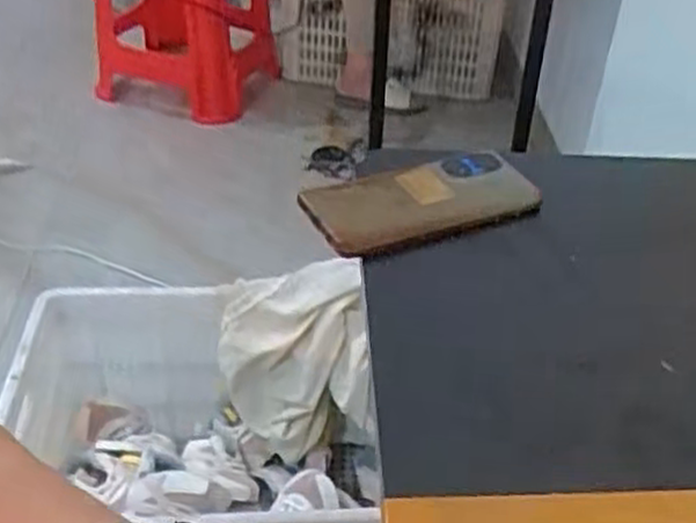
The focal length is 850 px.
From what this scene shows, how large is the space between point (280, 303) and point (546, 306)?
668mm

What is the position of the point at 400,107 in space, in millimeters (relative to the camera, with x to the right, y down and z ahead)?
(136, -385, 2162)

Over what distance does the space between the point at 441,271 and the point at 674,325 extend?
15.6cm

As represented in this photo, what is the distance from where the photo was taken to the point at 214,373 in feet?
4.01

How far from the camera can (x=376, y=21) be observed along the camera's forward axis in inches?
80.93

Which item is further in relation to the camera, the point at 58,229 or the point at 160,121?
the point at 160,121

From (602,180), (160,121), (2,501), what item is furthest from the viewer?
(160,121)

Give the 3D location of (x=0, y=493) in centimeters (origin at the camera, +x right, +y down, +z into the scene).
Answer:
(-12.8, 8.7, 32.3)

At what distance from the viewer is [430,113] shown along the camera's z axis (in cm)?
225.6

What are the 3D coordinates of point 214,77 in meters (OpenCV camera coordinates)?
(-0.298, -0.416, 2.003)

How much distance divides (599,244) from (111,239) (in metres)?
1.37

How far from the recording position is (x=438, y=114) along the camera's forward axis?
2.25 metres

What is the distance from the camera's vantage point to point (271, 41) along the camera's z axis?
2248 millimetres

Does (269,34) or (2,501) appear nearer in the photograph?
(2,501)

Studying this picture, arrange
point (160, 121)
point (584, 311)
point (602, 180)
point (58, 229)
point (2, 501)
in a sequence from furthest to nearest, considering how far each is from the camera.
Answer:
point (160, 121), point (58, 229), point (602, 180), point (584, 311), point (2, 501)

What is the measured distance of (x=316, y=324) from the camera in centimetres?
116.0

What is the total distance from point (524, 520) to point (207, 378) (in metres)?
0.88

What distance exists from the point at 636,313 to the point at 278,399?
726mm

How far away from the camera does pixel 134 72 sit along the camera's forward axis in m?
2.19

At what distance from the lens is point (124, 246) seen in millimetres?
1763

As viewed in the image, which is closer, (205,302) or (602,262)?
(602,262)

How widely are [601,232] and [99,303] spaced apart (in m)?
0.84

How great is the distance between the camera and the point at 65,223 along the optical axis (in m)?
1.82
